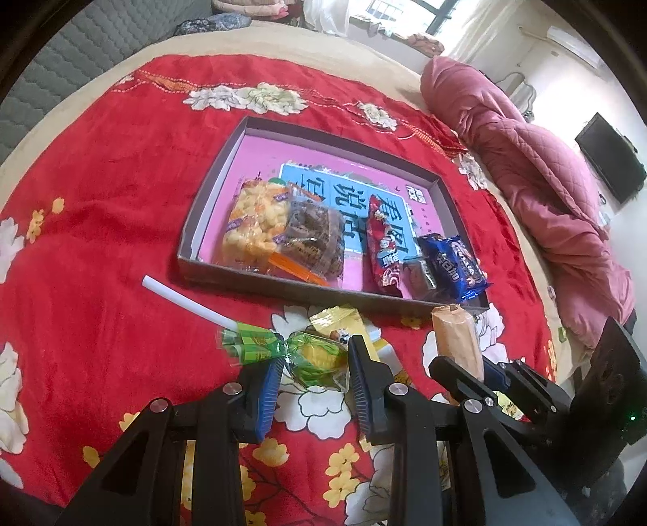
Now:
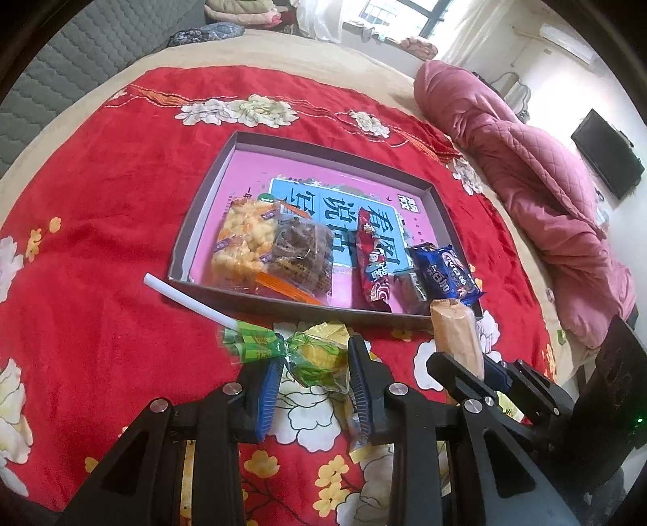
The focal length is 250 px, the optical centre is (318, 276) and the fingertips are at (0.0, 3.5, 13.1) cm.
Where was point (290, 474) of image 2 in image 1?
[300, 463]
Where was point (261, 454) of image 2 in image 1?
[270, 442]
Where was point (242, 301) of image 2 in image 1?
[254, 282]
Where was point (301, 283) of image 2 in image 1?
[314, 265]
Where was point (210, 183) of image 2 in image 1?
[220, 165]
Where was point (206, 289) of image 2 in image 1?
[216, 268]
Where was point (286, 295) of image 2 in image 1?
[298, 277]
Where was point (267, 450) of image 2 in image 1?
[277, 437]
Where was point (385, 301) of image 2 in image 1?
[396, 286]
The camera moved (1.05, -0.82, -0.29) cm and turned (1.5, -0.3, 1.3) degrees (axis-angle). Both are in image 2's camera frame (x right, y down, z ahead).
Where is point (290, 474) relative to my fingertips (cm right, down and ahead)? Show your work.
In image 1: (300, 463)
Lens distortion: too large to triangulate
Depth by eye ≈ 12.9 cm
Right of the camera ≈ -1.9 cm
Down from the camera ≈ 13.4 cm
From the fingertips = (right, down, depth) − fingertips = (-1.9, 13.4, 12.9) − (0.0, 3.5, 13.1) = (-1.9, 9.9, -0.2) cm
Would closing now pinch that exact spot? no
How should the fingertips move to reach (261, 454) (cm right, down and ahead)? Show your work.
In image 1: (270, 442)
Lens distortion: too large to triangulate
Depth by eye ≈ 13.3 cm
Right of the camera ≈ -3.8 cm
Down from the camera ≈ 11.9 cm
From the fingertips = (right, down, depth) − fingertips = (-3.8, 11.9, 13.3) − (0.0, 3.5, 13.1) = (-3.8, 8.4, 0.2) cm
Would closing now pinch that exact spot? no
